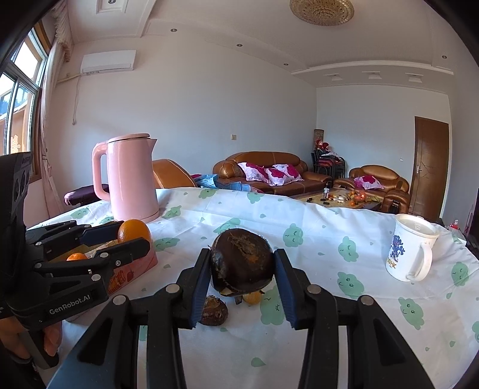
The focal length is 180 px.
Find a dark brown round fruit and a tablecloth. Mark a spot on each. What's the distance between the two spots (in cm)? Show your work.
Dark brown round fruit: pixel (242, 259), depth: about 10.2 cm
Tablecloth: pixel (314, 239), depth: about 35.7 cm
Difference across the image: about 15.6 cm
Depth difference = 35.7 - 10.2 = 25.5 cm
Distance = sqrt(difference across the image^2 + depth difference^2) = sqrt(15.6^2 + 25.5^2) = 29.9 cm
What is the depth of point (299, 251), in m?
0.324
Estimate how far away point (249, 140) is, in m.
3.142
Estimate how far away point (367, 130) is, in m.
3.135
